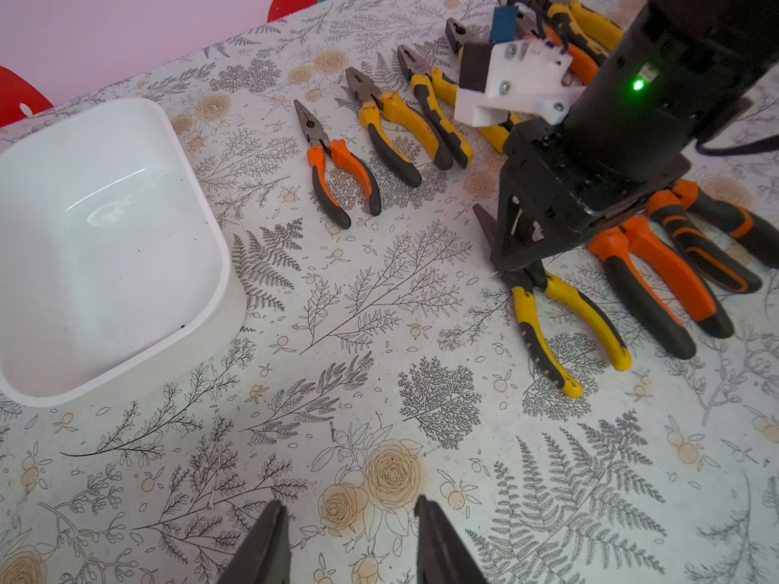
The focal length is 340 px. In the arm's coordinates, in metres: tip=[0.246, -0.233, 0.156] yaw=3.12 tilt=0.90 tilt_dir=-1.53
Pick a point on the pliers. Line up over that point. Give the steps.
Pliers: pixel (317, 137)
Spot straight below the gripper: (377, 497)
Error right in the image ~ -0.051 m
Error up in the image ~ 0.289 m
Image right, in the arm's axes = (cos(yaw), sin(yaw)) = (cos(3.12), sin(3.12)) = (-1.000, 0.022)
Image up, in the arm's axes = (-sin(yaw), cos(yaw)) = (-0.022, -1.000)
Move = error right * image right + error up * image up = -0.051 * (-1.000, 0.022) + 0.289 * (-0.022, -1.000) = (0.045, -0.290) m
Goal = tip + move = (0.246, -0.233) + (0.045, -0.290) = (0.291, -0.523) m
Length of the move = sqrt(0.045**2 + (-0.290)**2) = 0.293 m
Lined up before the move (within 0.02 m)? 0.293 >= 0.02, so no
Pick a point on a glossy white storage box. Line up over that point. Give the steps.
Glossy white storage box: pixel (112, 290)
Spot straight below the gripper: (377, 497)
Error right in the image ~ -0.224 m
Error up in the image ~ 0.149 m
Image right, in the arm's axes = (cos(yaw), sin(yaw)) = (cos(3.12), sin(3.12)) = (-1.000, 0.022)
Image up, in the arm's axes = (-sin(yaw), cos(yaw)) = (-0.022, -1.000)
Move = error right * image right + error up * image up = -0.224 * (-1.000, 0.022) + 0.149 * (-0.022, -1.000) = (0.221, -0.154) m
Goal = tip + move = (0.246, -0.233) + (0.221, -0.154) = (0.467, -0.387) m
Length of the move = sqrt(0.221**2 + (-0.154)**2) = 0.269 m
Lined up before the move (within 0.02 m)? 0.269 >= 0.02, so no
